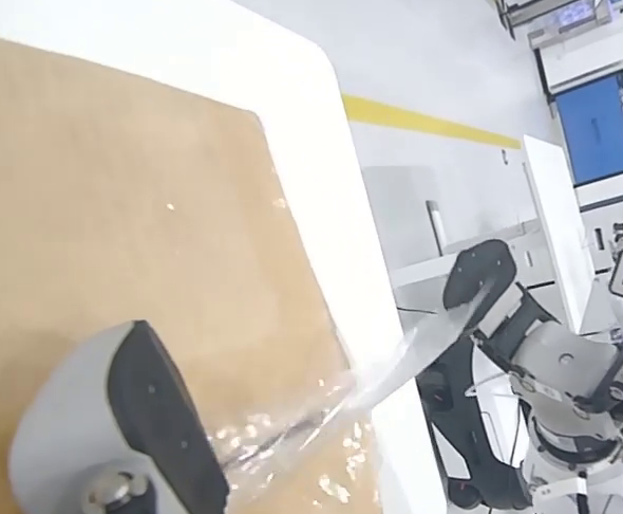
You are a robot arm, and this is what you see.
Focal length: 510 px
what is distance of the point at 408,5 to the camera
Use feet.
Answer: 9.4
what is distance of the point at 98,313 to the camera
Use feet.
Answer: 0.4
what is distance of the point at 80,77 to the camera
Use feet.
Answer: 0.5
